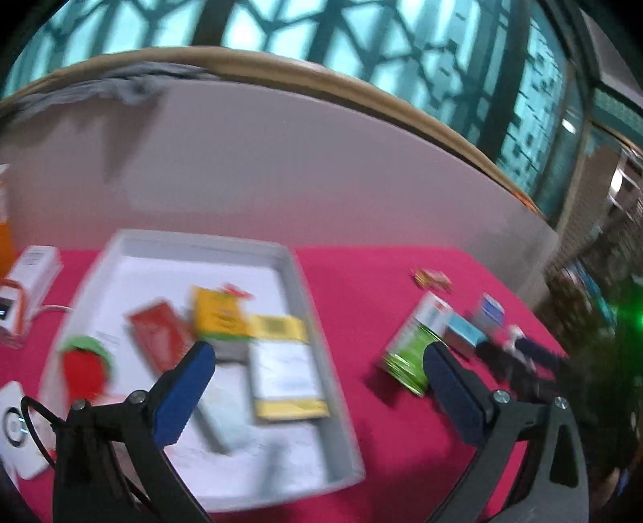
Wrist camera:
In the actual world, the yellow carton near 219,314 is how far from the white tray near 346,423? Roughly is fine. Don't use digits.

Six inches

What distance is the yellow carton near 219,314 from the camera at? Roughly is fine. Don't use digits.

Eight inches

How do the red pack near 159,340 and pixel 402,235 compare, which is closer to the camera?

The red pack near 159,340

does the white panel wall near 322,169 exceed 30 inches in distance from the camera

No

Give me the depth of the white tray near 346,423. Roughly is fine. Don't use digits.

Seven inches

Distance to pixel 379,137 exceeds distance to the yellow-and-white box near 287,370 by how much? Roughly is fine. Don't use digits.

Six inches

